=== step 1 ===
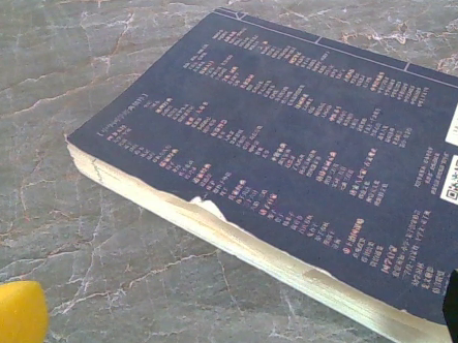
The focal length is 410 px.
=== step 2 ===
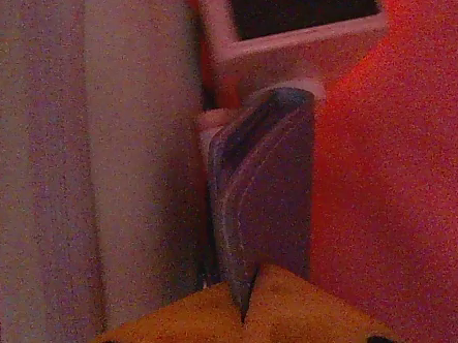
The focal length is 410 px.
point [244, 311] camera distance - 8 cm
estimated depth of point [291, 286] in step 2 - 8 cm
